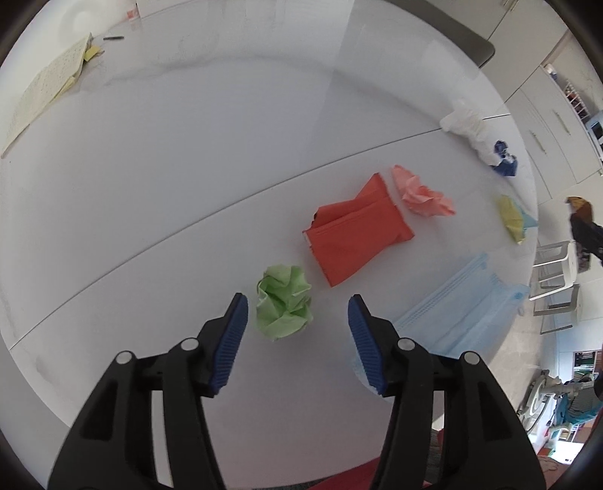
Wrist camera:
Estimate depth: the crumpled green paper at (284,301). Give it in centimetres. 12.9 cm
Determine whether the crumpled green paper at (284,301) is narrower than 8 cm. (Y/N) Y
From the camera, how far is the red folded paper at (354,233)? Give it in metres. 0.142 m
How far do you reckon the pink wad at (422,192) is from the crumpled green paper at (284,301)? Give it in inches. 5.3 in
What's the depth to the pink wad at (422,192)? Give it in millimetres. 162 mm
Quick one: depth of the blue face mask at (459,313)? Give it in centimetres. 15.4 cm
